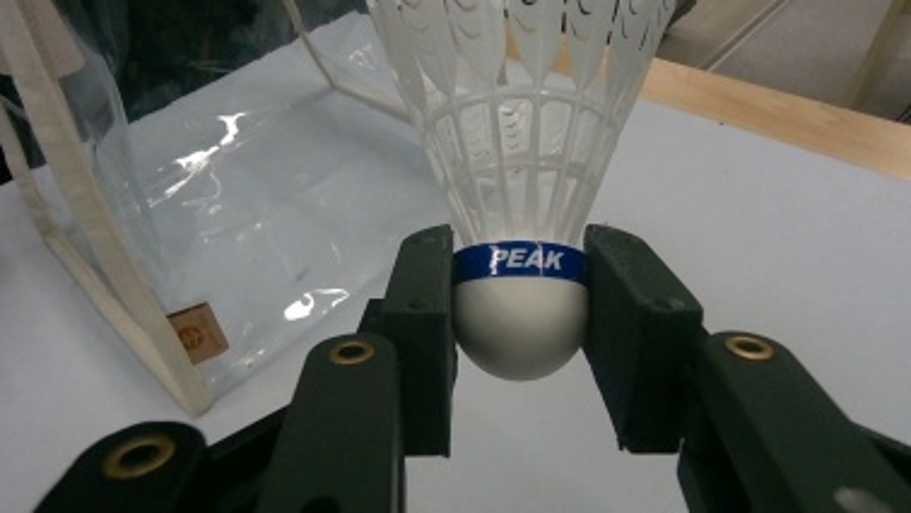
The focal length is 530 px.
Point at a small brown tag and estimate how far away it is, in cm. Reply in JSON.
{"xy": [196, 333], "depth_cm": 23.7}
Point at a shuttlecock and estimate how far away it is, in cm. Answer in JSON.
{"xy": [524, 174], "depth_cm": 9.7}
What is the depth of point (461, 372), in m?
0.261
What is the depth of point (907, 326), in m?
0.257
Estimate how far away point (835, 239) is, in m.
0.297
